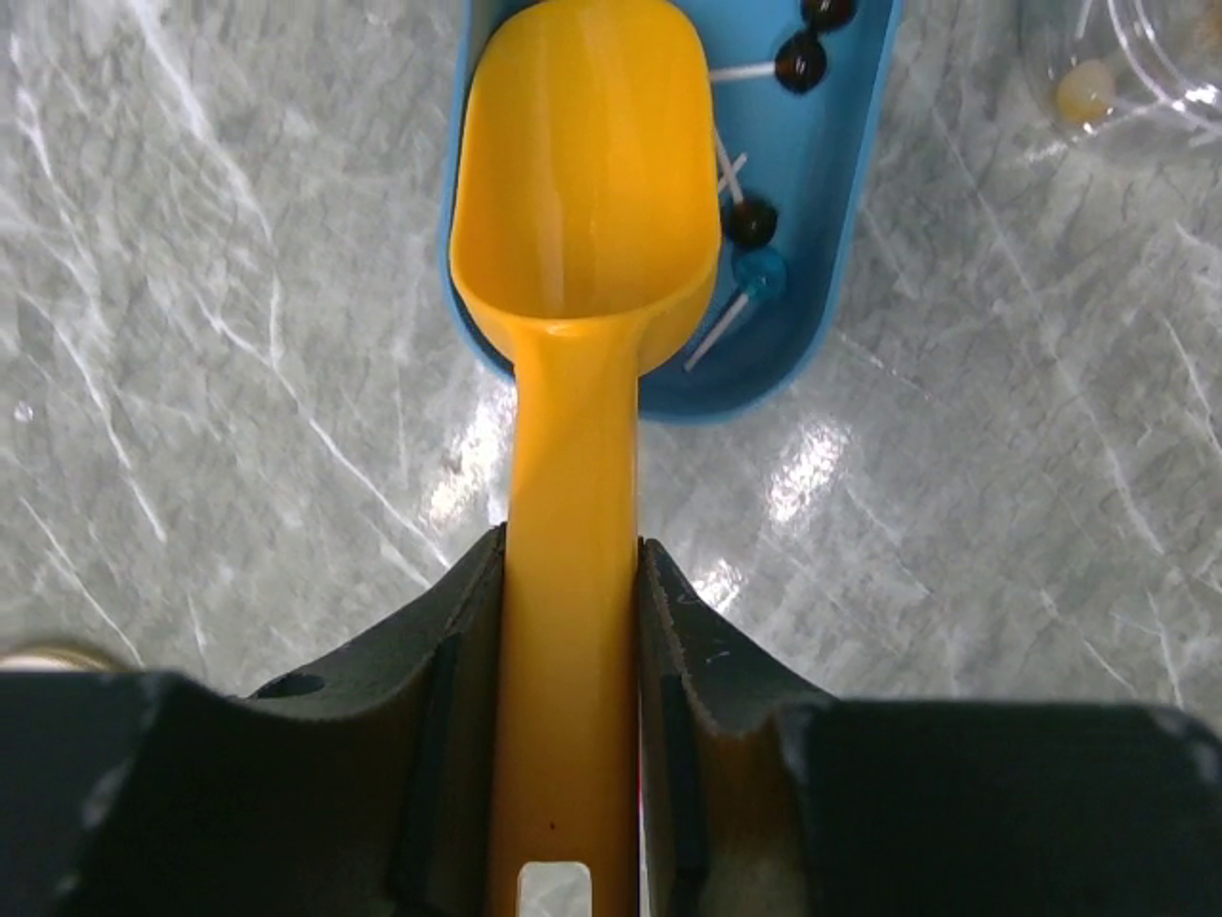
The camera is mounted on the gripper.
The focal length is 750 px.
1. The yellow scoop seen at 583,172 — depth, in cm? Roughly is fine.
16 centimeters
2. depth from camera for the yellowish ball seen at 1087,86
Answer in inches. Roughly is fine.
8 inches
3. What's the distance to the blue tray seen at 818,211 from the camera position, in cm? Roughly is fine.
21 centimeters
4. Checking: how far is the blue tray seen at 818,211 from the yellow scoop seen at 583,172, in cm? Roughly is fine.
8 centimeters
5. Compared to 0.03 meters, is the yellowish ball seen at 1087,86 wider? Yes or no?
No
